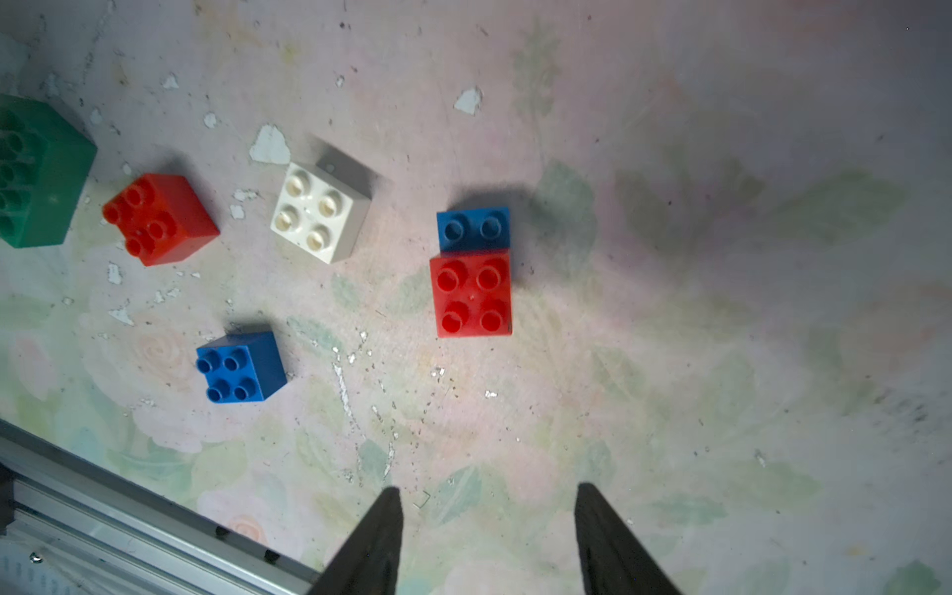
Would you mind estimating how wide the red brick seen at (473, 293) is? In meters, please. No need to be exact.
0.03 m
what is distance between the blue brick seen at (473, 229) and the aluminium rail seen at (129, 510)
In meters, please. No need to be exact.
0.33 m
